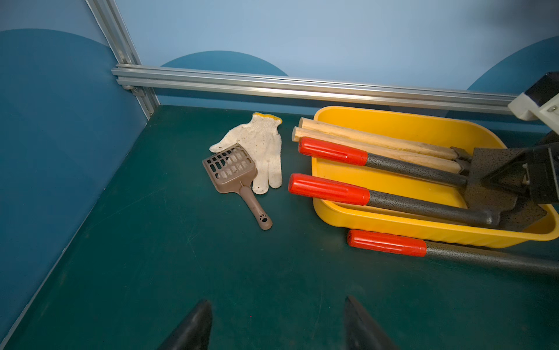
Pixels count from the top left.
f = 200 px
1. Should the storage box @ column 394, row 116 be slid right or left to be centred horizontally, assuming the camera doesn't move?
left
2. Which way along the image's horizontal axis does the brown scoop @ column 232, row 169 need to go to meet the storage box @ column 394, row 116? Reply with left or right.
right
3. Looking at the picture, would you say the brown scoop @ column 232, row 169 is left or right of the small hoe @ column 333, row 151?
left
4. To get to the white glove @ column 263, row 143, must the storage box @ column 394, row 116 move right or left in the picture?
left
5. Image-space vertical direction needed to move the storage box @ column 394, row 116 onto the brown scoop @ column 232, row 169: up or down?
down
